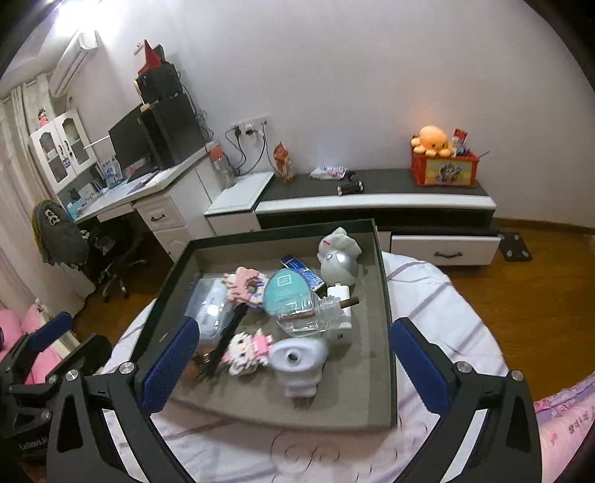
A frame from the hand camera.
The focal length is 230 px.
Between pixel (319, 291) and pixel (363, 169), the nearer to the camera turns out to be pixel (319, 291).
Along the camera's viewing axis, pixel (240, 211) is 109.8 cm out.
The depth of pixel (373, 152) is 108.8 cm.
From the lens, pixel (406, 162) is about 107.0 cm away.
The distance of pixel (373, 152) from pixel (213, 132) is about 94.1 cm.
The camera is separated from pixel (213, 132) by 119.6 cm.
